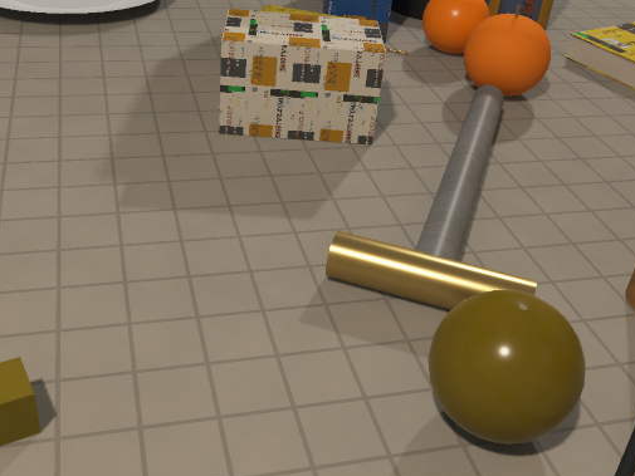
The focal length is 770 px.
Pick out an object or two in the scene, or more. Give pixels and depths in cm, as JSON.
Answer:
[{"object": "box", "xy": [299, 77], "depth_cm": 54.2}, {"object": "block", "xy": [1, 403], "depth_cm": 30.6}]

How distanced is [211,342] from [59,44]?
0.41 metres

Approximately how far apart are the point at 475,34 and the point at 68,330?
433mm

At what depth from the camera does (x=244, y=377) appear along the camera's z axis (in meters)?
0.36

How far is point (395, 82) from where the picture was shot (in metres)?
0.68

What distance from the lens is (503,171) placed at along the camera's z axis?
0.56 m

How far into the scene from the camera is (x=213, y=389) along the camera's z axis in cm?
35.5

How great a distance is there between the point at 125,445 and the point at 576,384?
7.49 inches

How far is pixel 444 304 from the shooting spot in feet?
1.35

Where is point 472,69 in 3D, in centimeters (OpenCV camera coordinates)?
(13.2, -14.3, 65.4)

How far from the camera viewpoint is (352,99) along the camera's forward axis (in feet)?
1.81

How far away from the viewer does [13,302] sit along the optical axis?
0.39m

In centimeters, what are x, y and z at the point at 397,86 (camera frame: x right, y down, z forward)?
(7.0, -13.3, 67.2)

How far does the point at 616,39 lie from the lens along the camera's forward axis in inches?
29.76
